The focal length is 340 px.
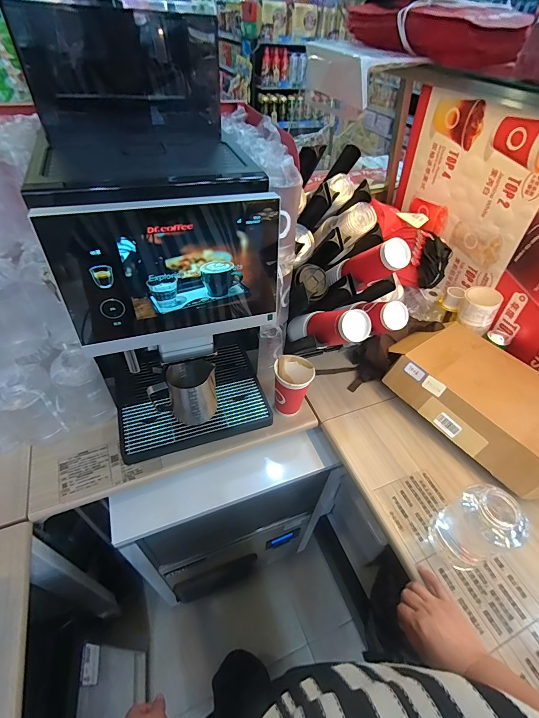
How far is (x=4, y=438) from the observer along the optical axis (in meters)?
0.69

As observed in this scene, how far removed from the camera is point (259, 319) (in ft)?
1.66

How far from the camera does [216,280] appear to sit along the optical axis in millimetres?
437

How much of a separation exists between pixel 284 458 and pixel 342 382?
247 mm

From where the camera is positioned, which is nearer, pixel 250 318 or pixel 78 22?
pixel 250 318

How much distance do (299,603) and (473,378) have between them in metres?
1.02

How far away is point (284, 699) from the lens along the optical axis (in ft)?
1.15

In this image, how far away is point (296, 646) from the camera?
116.6 cm

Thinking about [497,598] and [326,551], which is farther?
[326,551]

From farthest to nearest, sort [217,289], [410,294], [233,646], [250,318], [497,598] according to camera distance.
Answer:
[233,646] > [410,294] > [497,598] > [250,318] > [217,289]

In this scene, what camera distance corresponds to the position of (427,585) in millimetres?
567

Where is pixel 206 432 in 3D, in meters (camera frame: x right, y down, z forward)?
(-0.127, 0.148, 0.684)

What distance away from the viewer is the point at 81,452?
69.9 cm

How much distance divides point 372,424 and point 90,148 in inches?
29.48

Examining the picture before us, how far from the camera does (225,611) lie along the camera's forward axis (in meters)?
1.17

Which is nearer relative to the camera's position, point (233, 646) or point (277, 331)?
point (277, 331)

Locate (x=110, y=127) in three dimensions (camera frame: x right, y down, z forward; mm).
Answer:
(-266, -387, 566)

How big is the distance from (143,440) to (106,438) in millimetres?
138

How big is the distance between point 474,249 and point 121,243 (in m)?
0.90

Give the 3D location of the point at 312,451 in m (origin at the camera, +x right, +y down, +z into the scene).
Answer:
(0.101, 0.219, 0.800)

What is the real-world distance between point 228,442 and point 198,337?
307 mm

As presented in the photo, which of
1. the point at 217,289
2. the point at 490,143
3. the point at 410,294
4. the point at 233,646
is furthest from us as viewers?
the point at 233,646

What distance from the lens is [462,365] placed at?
0.81m
